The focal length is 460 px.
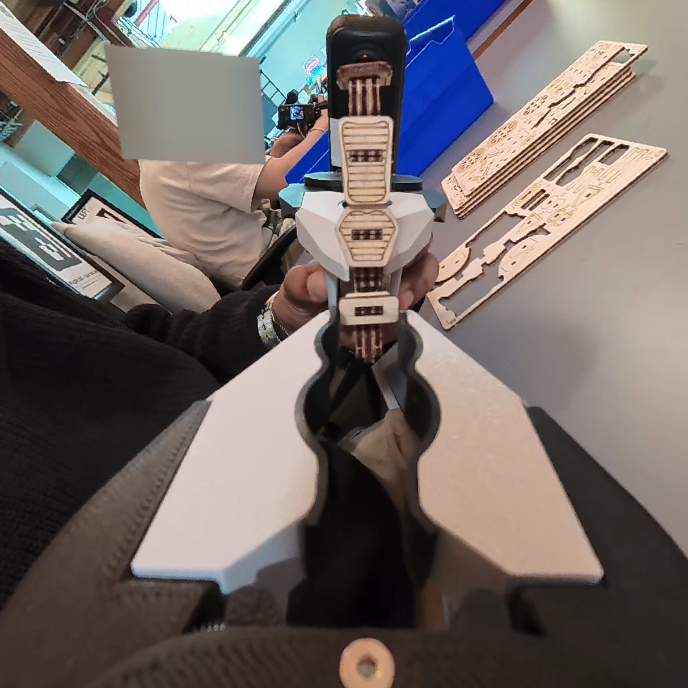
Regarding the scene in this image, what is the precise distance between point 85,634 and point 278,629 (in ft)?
0.08

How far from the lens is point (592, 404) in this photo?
0.19m

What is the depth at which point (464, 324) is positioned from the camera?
0.996 ft

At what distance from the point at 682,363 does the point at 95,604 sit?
0.667 ft

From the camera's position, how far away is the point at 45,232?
97.5cm

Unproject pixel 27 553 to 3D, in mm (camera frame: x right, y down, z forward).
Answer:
(-142, 96, 215)

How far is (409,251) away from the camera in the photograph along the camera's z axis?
18.6 cm

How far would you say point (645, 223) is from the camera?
237mm

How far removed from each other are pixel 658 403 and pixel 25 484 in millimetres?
292

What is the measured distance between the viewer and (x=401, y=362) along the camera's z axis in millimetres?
131

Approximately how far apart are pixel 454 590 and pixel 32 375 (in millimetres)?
306

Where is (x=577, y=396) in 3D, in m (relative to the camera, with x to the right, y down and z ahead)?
(0.107, 0.024, 0.200)

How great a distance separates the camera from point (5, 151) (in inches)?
206.61

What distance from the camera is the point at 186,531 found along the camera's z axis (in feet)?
0.23

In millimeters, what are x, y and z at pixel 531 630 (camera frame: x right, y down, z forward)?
(26, 39, 60)

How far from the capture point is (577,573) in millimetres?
61
